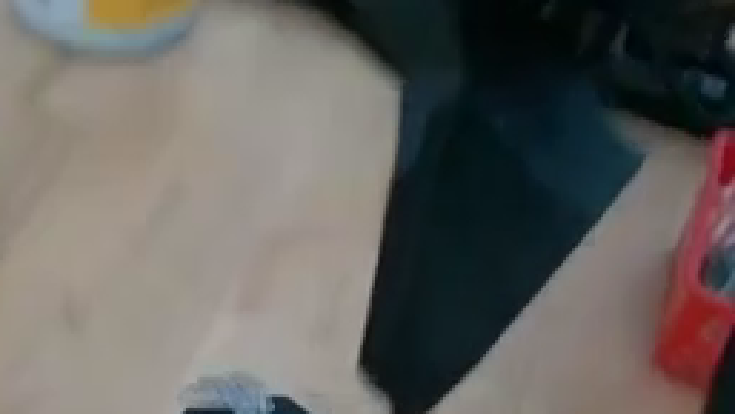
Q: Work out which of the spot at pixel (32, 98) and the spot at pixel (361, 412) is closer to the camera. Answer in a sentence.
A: Between the spot at pixel (361, 412) and the spot at pixel (32, 98), the nearer to the camera turns out to be the spot at pixel (361, 412).
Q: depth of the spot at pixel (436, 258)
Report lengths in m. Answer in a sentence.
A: The estimated depth of the spot at pixel (436, 258) from the camera is 0.149 meters.
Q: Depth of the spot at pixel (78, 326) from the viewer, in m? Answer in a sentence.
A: The spot at pixel (78, 326) sits 0.358 meters from the camera.
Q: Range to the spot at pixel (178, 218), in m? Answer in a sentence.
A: Relative to the camera, the spot at pixel (178, 218) sits at a depth of 0.415 meters.
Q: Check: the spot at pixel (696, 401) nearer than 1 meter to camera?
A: Yes
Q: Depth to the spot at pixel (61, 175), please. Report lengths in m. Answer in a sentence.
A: From the lens, the spot at pixel (61, 175) is about 0.414 meters away.
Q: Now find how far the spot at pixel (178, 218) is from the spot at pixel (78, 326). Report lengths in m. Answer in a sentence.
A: Taking depth into account, the spot at pixel (78, 326) and the spot at pixel (178, 218) are 0.077 meters apart.
